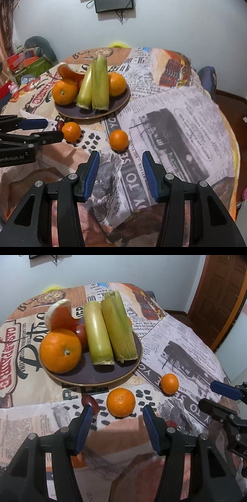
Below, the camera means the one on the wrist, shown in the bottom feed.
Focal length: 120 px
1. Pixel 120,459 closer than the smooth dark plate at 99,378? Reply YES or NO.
YES
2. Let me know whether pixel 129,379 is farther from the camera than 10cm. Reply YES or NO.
YES
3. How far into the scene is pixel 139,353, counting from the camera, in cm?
20.5
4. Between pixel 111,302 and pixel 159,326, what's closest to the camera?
pixel 111,302
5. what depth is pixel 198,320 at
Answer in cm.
154.6
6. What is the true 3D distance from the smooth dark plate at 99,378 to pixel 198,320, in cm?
217.2
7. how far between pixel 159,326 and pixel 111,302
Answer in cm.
19.2
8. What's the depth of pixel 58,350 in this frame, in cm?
12.7
